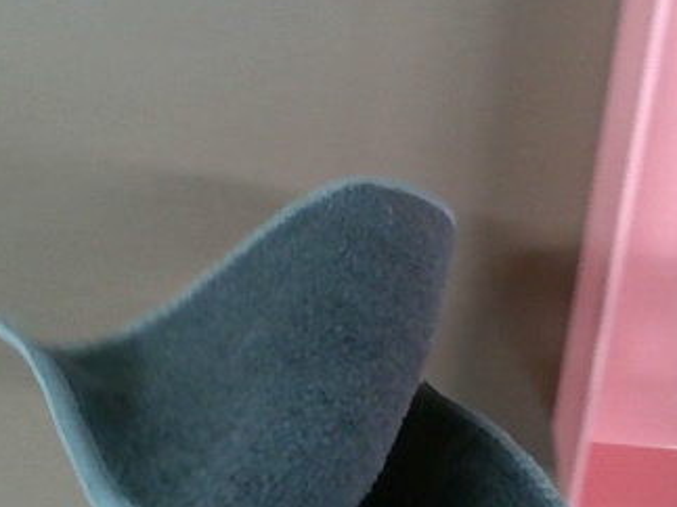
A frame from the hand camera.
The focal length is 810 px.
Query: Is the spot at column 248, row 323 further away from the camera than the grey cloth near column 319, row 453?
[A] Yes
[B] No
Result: A
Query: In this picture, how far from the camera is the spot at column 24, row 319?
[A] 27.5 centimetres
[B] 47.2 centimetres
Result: B
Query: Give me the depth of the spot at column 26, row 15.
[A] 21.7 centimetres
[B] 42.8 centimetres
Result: B
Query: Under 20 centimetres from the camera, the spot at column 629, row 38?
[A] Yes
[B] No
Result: B
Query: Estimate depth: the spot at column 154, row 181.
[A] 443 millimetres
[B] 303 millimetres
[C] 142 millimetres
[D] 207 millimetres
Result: A
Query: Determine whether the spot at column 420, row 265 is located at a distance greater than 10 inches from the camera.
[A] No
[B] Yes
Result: A
